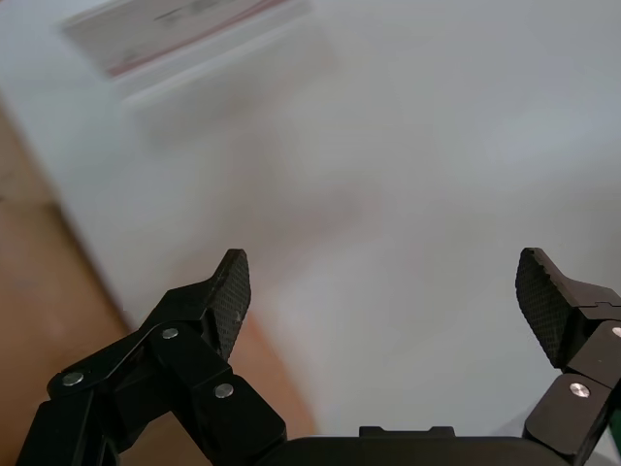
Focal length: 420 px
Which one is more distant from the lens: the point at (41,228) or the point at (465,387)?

The point at (465,387)

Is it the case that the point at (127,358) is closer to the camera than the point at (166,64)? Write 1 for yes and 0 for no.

1

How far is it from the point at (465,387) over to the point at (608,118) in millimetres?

Approx. 317 mm

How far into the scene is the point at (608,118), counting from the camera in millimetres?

Approx. 414 mm

